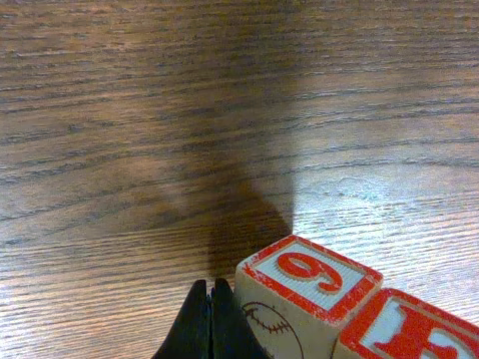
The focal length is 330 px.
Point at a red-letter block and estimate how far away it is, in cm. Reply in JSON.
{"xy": [305, 289], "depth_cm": 8.0}
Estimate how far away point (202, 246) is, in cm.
10.0
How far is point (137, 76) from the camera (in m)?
0.080
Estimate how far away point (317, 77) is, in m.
0.091
